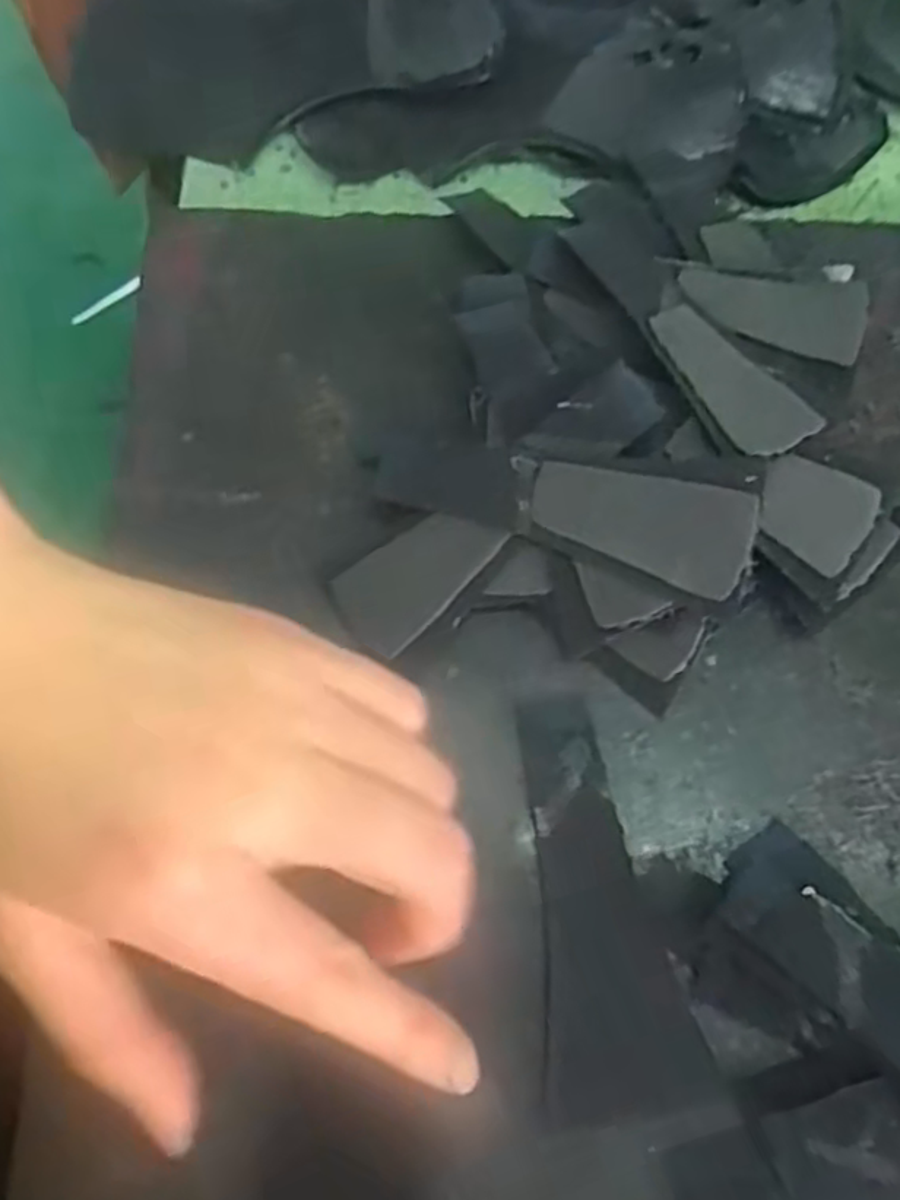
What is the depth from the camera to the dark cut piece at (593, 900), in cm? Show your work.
Edge pixels: (576, 697), (610, 1126)
True span across the view ≈ 10.9 cm
Span in pixels = √((610 − 576)² + (1126 − 697)²) = 430 px
Focal length ≈ 870 px
Depth = focal length × true span ÷ span in pixels = 870 × 10.9 ÷ 430 = 22.1 cm
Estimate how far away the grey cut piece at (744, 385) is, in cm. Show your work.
Edge pixels: (651, 317), (796, 446)
True span across the view ≈ 5.5 cm
Span in pixels = √((796 − 651)² + (446 − 317)²) = 194 px
Depth = focal length × true span ÷ span in pixels = 870 × 5.5 ÷ 194 = 24.7 cm
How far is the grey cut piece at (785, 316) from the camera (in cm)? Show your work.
Edge pixels: (682, 290), (868, 309)
True span across the view ≈ 5.6 cm
Span in pixels = √((868 − 682)² + (309 − 290)²) = 187 px
Depth = focal length × true span ÷ span in pixels = 870 × 5.6 ÷ 187 = 26.1 cm
